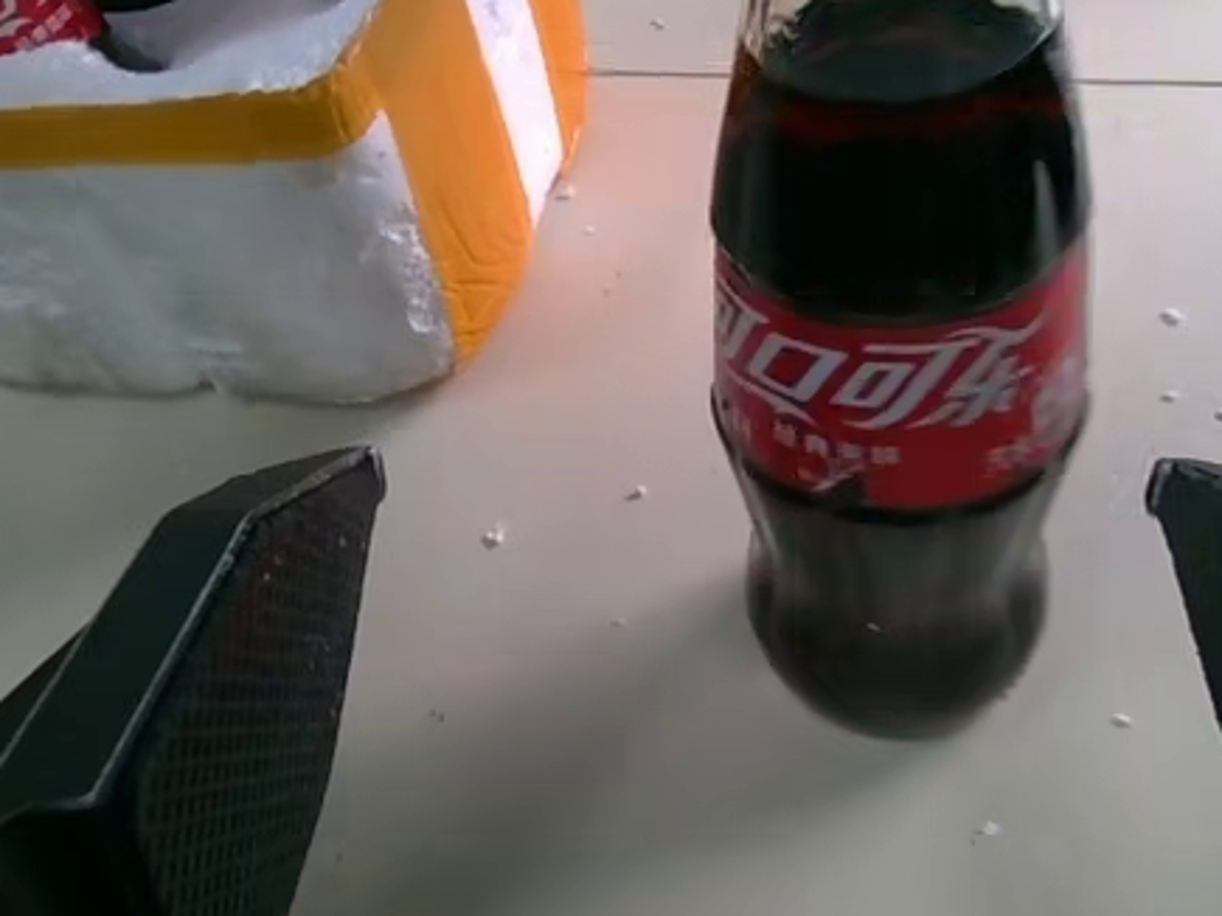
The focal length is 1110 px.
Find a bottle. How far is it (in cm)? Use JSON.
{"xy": [900, 212], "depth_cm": 12.8}
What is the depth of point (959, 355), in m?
0.136
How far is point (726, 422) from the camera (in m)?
0.166
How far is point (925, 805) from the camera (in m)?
0.205
